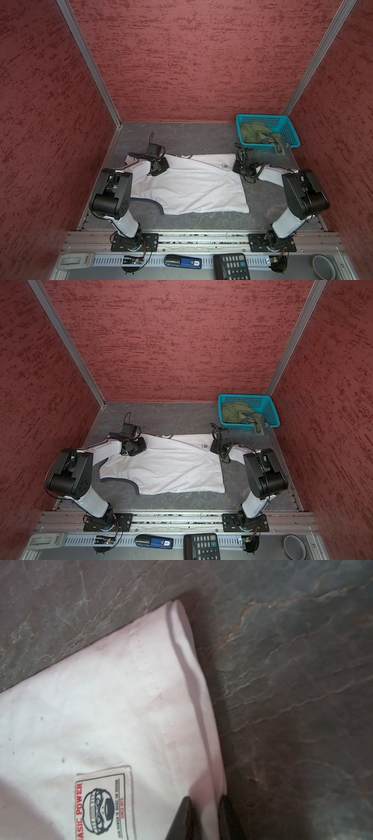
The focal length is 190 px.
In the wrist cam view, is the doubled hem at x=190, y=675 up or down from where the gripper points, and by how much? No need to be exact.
up 2 inches
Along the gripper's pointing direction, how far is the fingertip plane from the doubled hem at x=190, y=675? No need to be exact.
1 inch
